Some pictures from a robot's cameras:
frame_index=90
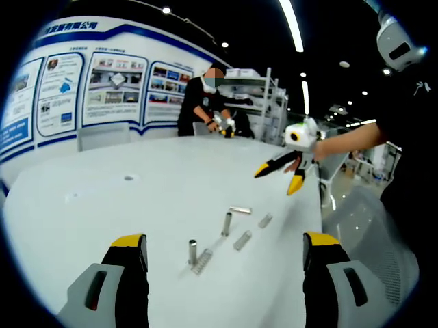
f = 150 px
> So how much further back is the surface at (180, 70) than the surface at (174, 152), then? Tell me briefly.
The surface at (180, 70) is farther by 134cm.
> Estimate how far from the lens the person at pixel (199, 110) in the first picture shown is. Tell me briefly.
Approximately 140cm.
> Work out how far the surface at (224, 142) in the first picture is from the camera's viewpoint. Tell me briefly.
132cm, roughly.
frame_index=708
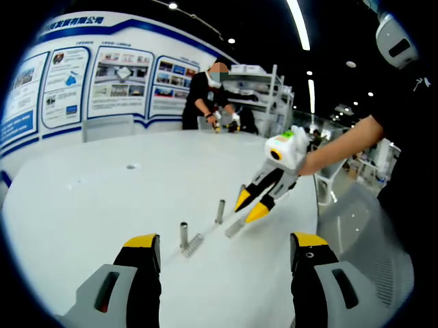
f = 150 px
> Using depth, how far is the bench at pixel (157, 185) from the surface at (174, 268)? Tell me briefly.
About 27cm apart.
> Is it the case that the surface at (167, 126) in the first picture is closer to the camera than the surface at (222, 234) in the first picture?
No.
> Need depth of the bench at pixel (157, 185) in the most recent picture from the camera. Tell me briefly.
The bench at pixel (157, 185) in the most recent picture sits about 39cm away.
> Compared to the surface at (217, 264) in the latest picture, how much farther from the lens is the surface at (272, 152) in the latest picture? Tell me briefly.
6cm.
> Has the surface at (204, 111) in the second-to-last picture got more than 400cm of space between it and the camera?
No.
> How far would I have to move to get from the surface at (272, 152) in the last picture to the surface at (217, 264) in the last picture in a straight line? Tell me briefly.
Close to 22cm.
